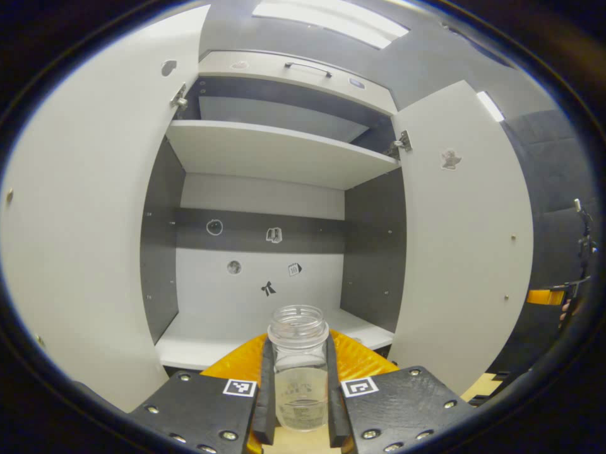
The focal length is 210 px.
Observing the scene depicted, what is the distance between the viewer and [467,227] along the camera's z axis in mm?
255

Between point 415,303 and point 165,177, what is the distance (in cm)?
58.0

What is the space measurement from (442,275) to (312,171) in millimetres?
412

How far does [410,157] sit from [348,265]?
398 mm

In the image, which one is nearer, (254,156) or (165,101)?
(165,101)

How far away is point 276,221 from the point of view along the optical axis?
1.884 feet

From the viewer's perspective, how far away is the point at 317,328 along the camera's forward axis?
0.387ft

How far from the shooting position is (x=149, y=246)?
0.273 m

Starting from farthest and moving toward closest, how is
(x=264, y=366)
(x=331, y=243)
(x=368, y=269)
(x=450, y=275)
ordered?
(x=331, y=243), (x=368, y=269), (x=450, y=275), (x=264, y=366)

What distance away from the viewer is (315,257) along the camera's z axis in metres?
0.604

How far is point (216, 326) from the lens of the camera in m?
0.407

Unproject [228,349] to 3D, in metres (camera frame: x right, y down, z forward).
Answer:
(-0.145, 0.272, 0.308)

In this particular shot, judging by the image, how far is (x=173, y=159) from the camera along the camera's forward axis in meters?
0.349

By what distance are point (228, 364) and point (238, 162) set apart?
46.7 cm

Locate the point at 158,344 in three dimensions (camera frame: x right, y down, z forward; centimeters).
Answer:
(-27.8, 25.9, 25.0)

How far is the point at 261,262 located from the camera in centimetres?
54.8

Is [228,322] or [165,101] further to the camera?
[228,322]

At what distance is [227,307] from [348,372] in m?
0.511

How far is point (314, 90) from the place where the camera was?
0.360 meters

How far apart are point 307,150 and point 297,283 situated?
0.416 metres

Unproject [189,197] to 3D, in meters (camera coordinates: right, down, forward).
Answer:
(-0.318, -0.095, 0.495)

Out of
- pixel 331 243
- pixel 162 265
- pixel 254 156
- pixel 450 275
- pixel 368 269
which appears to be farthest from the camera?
pixel 331 243

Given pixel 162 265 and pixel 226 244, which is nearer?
pixel 162 265
